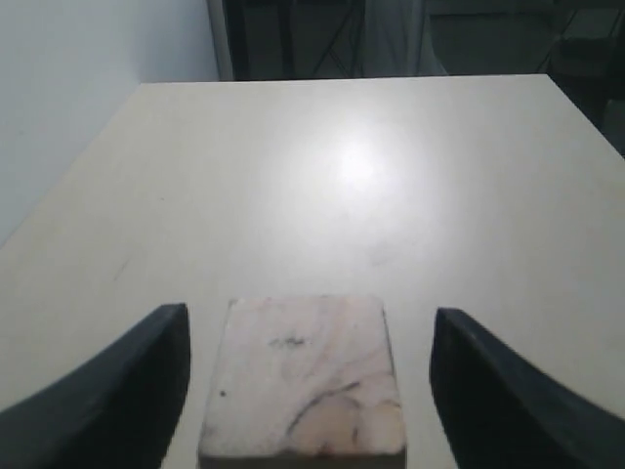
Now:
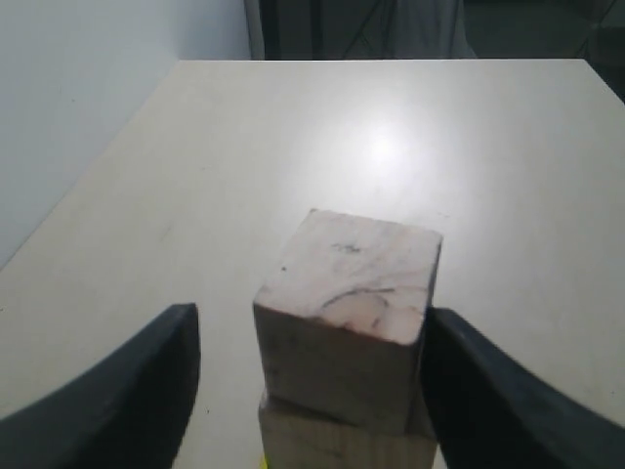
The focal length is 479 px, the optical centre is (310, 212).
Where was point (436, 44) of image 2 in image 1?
[404, 59]
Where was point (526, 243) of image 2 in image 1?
[499, 267]
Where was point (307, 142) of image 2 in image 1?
[274, 166]
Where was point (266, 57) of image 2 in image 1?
[234, 77]
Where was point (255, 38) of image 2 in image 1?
[222, 59]
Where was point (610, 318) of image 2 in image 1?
[586, 344]
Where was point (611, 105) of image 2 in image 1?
[576, 120]
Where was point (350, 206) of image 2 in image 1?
[318, 234]
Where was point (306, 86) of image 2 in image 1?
[272, 108]
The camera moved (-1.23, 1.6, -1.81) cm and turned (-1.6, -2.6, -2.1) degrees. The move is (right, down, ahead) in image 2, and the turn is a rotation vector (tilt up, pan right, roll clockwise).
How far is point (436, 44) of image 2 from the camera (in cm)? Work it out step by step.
Same point in image 1: (404, 59)
Lens distortion: small
With the camera's turn undone = (404, 59) rotated by (1.6, 2.6, 2.1) degrees = (434, 46)
Parallax in x = 434 − 436 = -2 px, too small to triangulate
Estimated depth ≈ 203.4 cm
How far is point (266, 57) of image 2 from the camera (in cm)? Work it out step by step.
Same point in image 1: (234, 77)
Lens distortion: small
With the camera's turn undone = (234, 77) rotated by (1.6, 2.6, 2.1) degrees = (261, 61)
Parallax in x = 261 − 266 = -5 px, too small to triangulate
Estimated depth ≈ 142.6 cm
